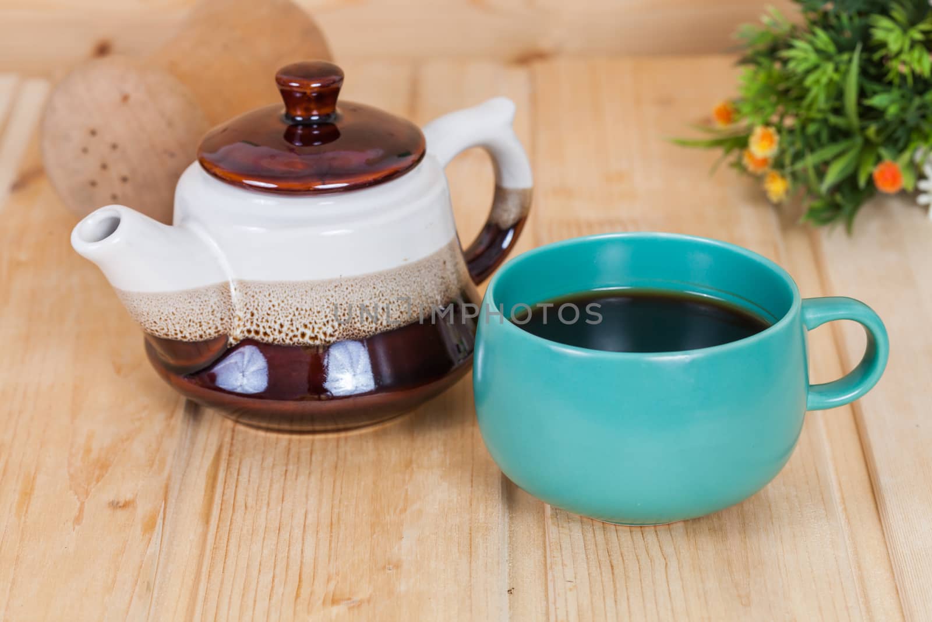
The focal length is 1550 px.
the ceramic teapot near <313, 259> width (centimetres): 14
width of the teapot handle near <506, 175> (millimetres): 33
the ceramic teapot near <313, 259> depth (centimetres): 50
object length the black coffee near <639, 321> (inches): 3
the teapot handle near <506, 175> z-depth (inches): 23
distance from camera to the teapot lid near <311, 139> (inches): 20
